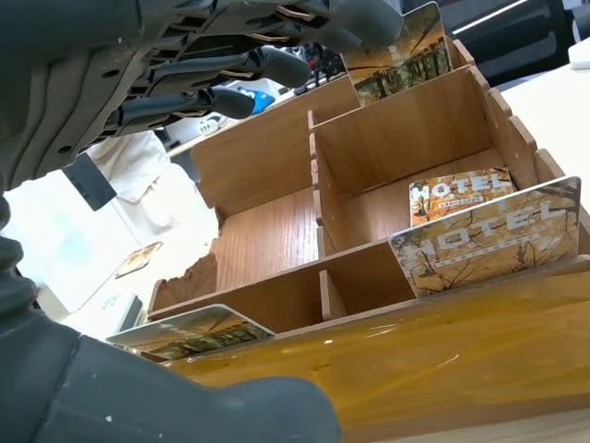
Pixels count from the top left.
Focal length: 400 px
Does point <523, 302> fall at a range of less than 6.4 cm from the camera? Yes or no?
no

Does point <513, 322> fall at a range of less than 30 cm from the camera? Yes or no?
yes

Does point <172, 358> fall at a range of less than 7 cm from the camera? Yes or no?
no

Does point <397, 150> fall at a range of less than 42 cm from the camera? Yes or no?
yes

Does point <560, 293> fall at a range of less than 27 cm from the camera? Yes or no?
yes

Does point <108, 152> fall at a range of less than 50 cm from the camera? Yes or no?
no

Estimate the camera's range to point <387, 170>.
23.4 cm

